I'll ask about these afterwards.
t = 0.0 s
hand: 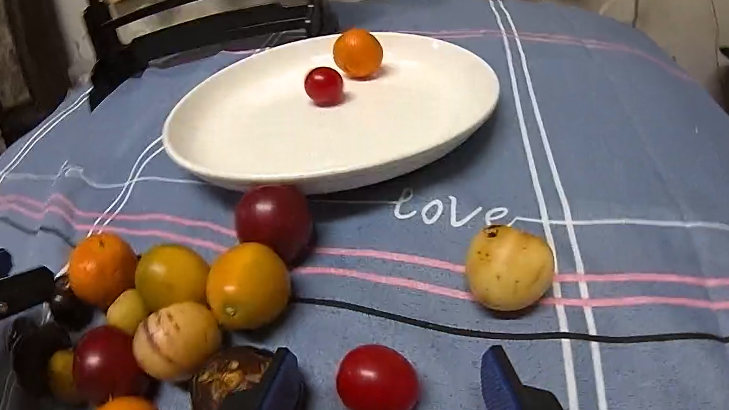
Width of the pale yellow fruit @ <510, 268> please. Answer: approximately 1.5 in
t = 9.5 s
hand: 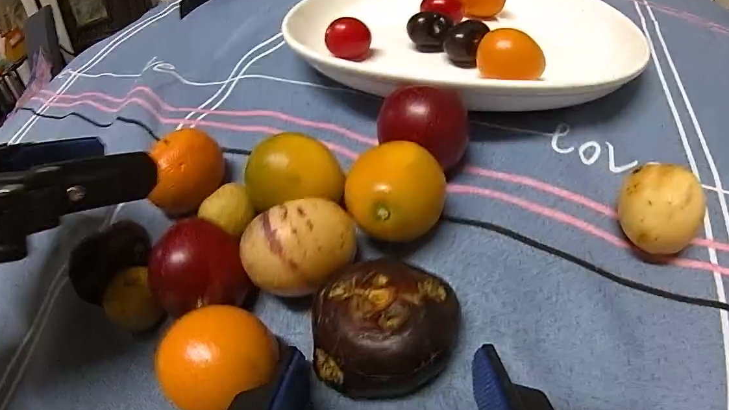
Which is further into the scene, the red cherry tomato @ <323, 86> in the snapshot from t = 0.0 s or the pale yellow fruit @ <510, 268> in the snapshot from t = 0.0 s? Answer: the red cherry tomato
